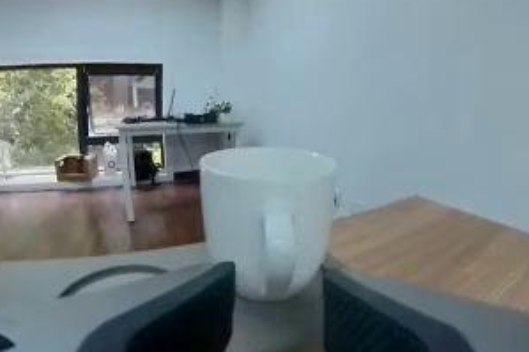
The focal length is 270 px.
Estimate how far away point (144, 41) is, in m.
2.827
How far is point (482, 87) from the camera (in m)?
0.795
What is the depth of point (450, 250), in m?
0.302
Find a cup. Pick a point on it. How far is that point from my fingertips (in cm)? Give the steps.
Where the fingertips would meet: pixel (260, 263), depth ≈ 10.7 cm
Cup: pixel (266, 198), depth ≈ 12.5 cm
Ahead = object depth − fingertip depth = 12.5 − 10.7 = 1.8 cm
Right of the fingertips ≈ 0.2 cm
Down from the fingertips ≈ -2.4 cm
Straight-line distance = √(ahead² + right² + down²) = √(1.8² + 0.2² + (-2.4)²) = 3.0 cm
